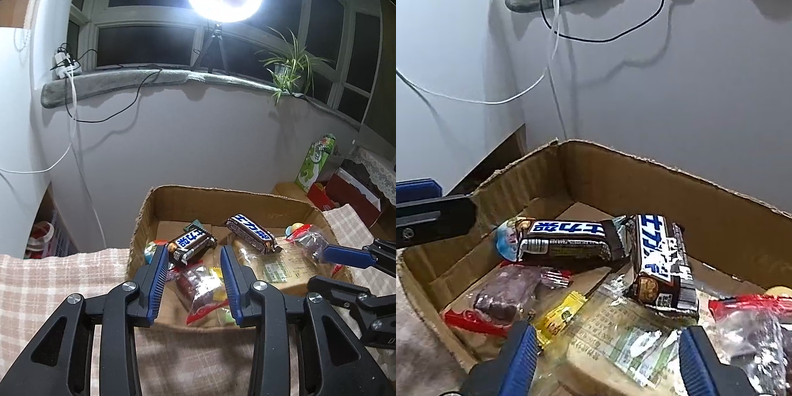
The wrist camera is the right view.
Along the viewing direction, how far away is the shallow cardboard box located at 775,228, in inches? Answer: 8.0 inches
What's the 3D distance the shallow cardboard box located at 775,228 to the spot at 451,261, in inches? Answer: 8.8 inches
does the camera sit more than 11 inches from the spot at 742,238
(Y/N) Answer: N
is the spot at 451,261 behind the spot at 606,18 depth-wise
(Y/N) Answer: N
